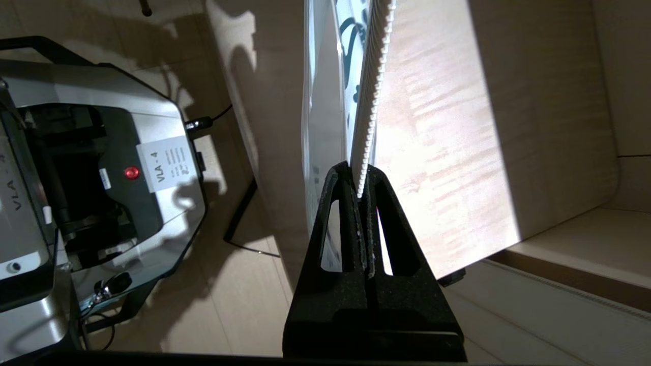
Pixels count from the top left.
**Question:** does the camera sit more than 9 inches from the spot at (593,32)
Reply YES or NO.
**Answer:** YES

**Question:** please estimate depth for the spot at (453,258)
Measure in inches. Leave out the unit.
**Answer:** 11.5

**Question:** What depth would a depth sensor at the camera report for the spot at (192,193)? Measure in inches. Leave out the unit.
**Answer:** 27.5

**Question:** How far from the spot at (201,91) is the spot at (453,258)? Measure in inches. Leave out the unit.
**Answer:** 34.3

